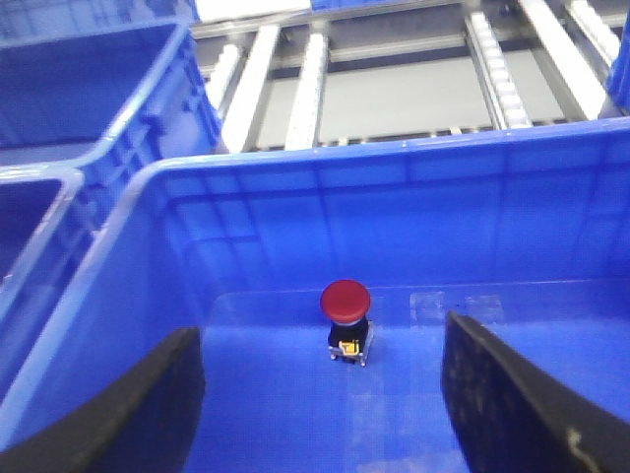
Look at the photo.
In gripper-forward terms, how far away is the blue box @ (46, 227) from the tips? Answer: approx. 22.6 cm
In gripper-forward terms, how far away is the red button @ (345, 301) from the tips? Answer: approx. 21.9 cm
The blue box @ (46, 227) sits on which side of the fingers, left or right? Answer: left
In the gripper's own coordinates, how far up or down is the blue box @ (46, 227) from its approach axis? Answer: 5.0 cm down
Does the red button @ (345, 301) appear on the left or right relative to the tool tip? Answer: right
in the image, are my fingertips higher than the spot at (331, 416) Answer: yes
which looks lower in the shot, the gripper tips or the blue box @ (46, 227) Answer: the gripper tips
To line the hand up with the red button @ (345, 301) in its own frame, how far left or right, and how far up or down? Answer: 2.2 cm to the right; 10.8 cm down
